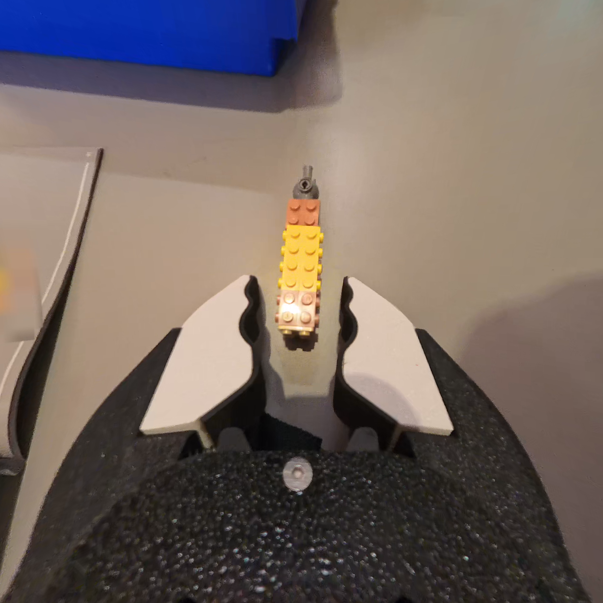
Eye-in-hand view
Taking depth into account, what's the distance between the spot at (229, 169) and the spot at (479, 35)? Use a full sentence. Measured in 3D, the distance from the spot at (229, 169) to the spot at (479, 35) is 0.207 metres.
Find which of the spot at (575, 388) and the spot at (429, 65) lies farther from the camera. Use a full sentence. Of the spot at (575, 388) and the spot at (429, 65), the camera is farther from the spot at (429, 65).
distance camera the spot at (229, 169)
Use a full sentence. From the lens, the spot at (229, 169) is about 0.166 metres away.
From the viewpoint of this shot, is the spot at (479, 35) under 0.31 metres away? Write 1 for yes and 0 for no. 1
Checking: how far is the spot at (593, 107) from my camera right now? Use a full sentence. The camera sees the spot at (593, 107) at a depth of 0.168 metres.
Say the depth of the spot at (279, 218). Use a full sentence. In this image, the depth of the spot at (279, 218) is roughly 0.158 metres.
